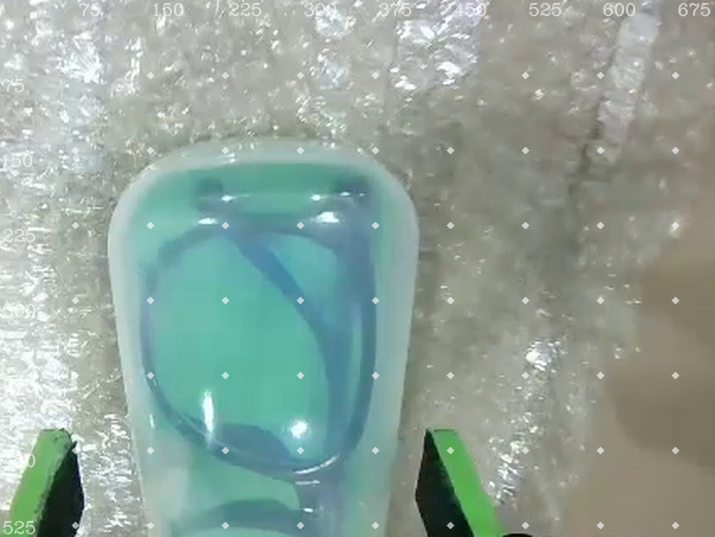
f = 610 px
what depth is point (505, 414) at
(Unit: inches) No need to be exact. 7 inches
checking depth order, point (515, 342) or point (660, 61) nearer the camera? point (660, 61)
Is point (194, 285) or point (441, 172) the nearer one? point (194, 285)
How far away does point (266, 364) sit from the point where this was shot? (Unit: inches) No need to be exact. 5 inches
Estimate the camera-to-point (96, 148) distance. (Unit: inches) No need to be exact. 5 inches
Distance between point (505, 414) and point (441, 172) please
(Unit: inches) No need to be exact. 3 inches
